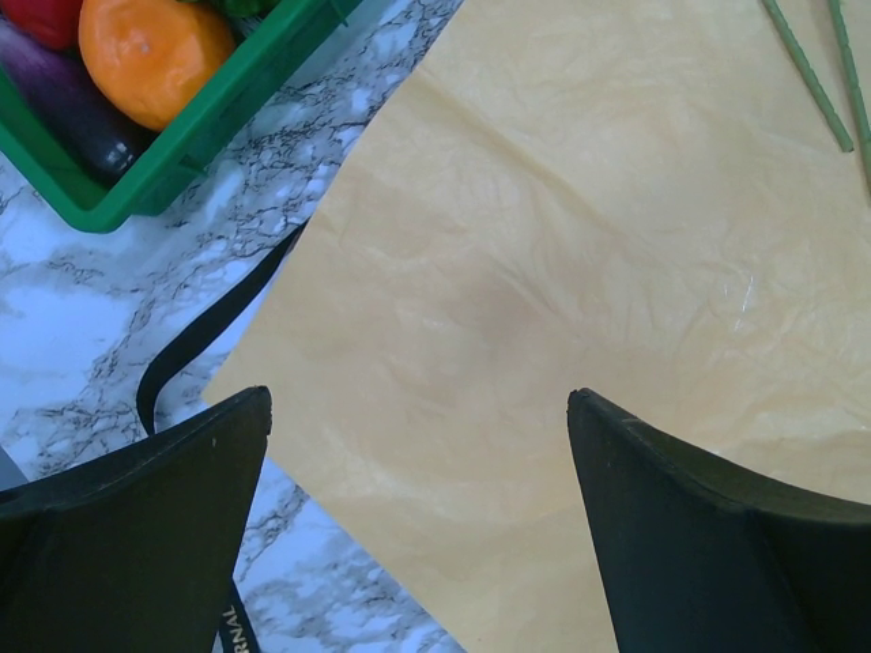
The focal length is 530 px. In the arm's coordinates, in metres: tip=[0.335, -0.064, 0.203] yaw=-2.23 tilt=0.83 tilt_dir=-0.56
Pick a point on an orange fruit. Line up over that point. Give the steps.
Orange fruit: pixel (150, 51)
Where the gripper would land: (461, 349)
Error right in the image ≈ -0.161 m
Error up in the image ≈ 0.161 m
Image right, in the arm's axes = (cos(yaw), sin(yaw)) = (cos(-2.23), sin(-2.23)) = (-0.612, -0.790)
Image up, in the arm's axes = (-sin(yaw), cos(yaw)) = (0.790, -0.612)
Move = error right × image right + error up × image up = -0.161 × (-0.612, -0.790) + 0.161 × (0.790, -0.612) = (0.226, 0.029) m
Goal = tip + move = (0.335, -0.064) + (0.226, 0.029) = (0.561, -0.035) m
Distance to move = √(0.226² + 0.029²) = 0.228 m
Lined up already (within 0.02 m)? 0.228 ≥ 0.02, so no
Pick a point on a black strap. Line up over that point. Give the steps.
Black strap: pixel (237, 633)
Where the gripper would land: (461, 349)
Error right in the image ≈ -0.157 m
Error up in the image ≈ -0.201 m
Image right, in the arm's axes = (cos(yaw), sin(yaw)) = (cos(-2.23), sin(-2.23)) = (-0.612, -0.790)
Image up, in the arm's axes = (-sin(yaw), cos(yaw)) = (0.790, -0.612)
Move = error right × image right + error up × image up = -0.157 × (-0.612, -0.790) + (-0.201) × (0.790, -0.612) = (-0.063, 0.247) m
Goal = tip + move = (0.335, -0.064) + (-0.063, 0.247) = (0.272, 0.183) m
Distance to move = √((-0.063)² + 0.247²) = 0.255 m
Lined up already (within 0.02 m)? 0.255 ≥ 0.02, so no
